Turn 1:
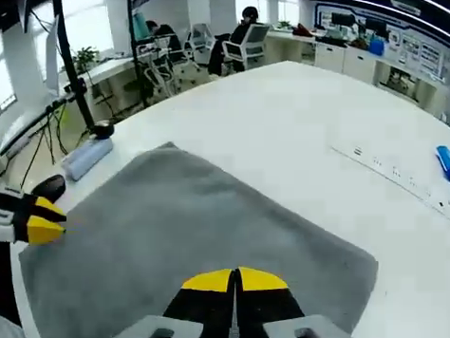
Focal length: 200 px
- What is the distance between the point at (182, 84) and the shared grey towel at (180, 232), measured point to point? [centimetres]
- About 316.8 cm.
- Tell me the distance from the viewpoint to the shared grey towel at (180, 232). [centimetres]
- About 21.7 cm.
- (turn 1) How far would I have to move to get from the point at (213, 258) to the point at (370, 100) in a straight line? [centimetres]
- About 64.9 cm.
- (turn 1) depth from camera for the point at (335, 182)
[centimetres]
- About 25.5 cm.
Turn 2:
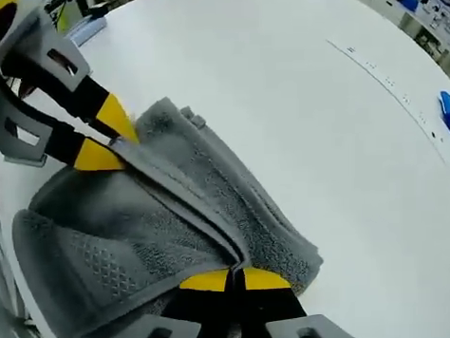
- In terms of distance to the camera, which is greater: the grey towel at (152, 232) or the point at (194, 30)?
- The point at (194, 30).
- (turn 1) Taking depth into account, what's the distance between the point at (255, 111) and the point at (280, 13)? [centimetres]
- About 635.0 cm.
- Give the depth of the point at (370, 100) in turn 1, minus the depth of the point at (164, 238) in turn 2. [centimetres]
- 37.3 cm.
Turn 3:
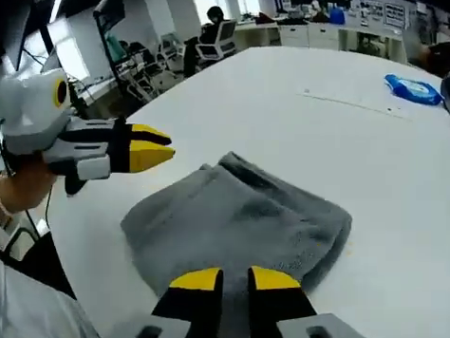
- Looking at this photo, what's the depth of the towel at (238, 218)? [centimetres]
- About 20.7 cm.
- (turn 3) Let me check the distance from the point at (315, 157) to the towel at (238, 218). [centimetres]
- About 15.0 cm.
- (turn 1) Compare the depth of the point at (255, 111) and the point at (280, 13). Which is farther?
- The point at (280, 13).
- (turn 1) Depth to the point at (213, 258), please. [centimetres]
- About 19.1 cm.
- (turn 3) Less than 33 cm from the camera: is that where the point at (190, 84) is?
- No.
